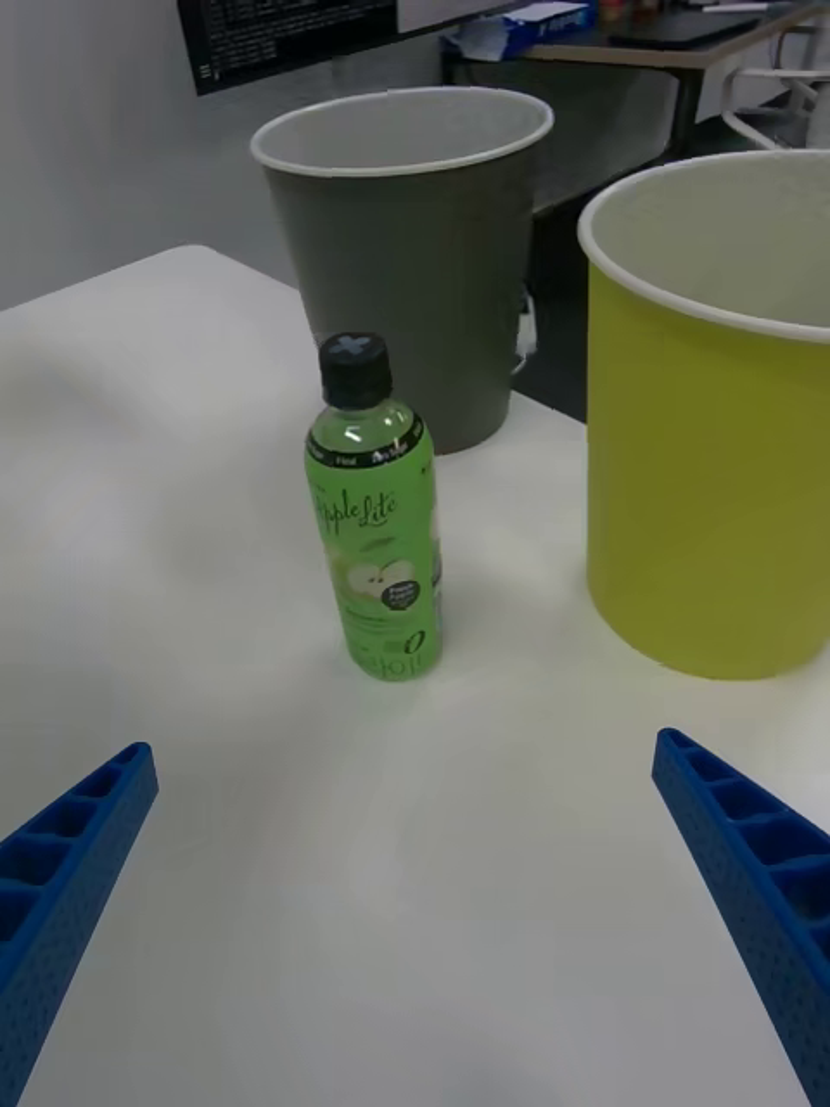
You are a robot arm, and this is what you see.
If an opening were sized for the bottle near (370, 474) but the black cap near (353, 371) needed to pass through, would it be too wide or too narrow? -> too wide
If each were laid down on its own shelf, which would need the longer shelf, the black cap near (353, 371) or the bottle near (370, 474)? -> the bottle
